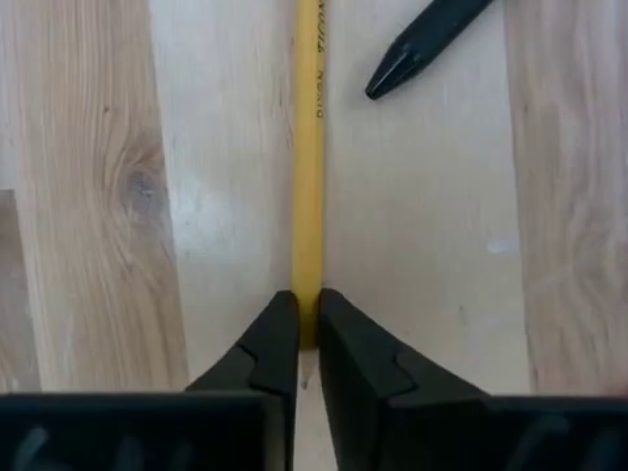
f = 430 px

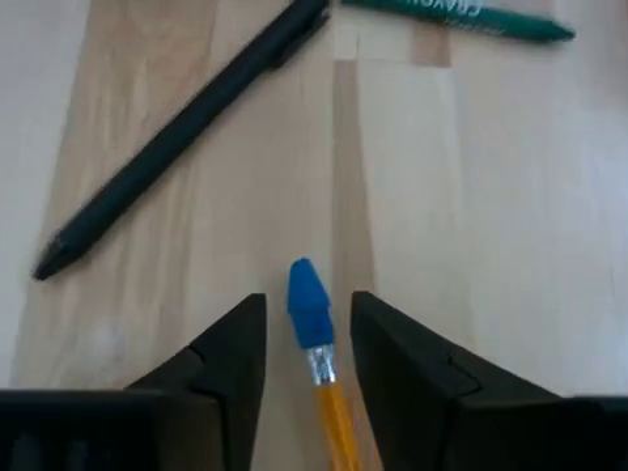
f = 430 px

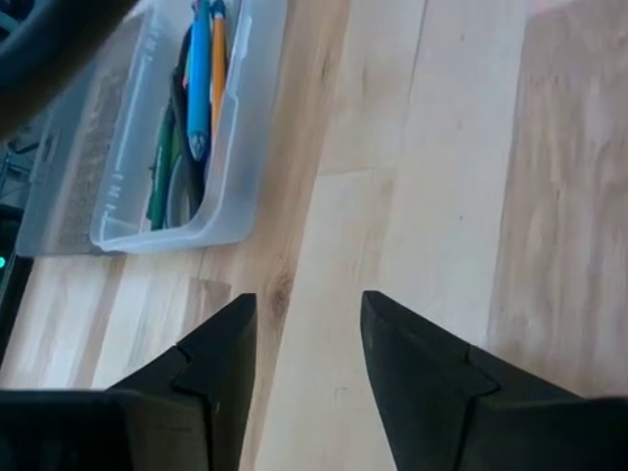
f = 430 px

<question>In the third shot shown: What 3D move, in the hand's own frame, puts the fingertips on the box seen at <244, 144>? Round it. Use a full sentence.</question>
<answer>For the jaws to reach the box seen at <244, 144>, they need to travel 3 centimeters left, 3 centimeters up and 14 centimeters forward.</answer>
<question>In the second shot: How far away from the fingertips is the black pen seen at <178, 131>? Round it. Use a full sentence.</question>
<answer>The black pen seen at <178, 131> lies roughly 7 centimeters from the fingertips.</answer>
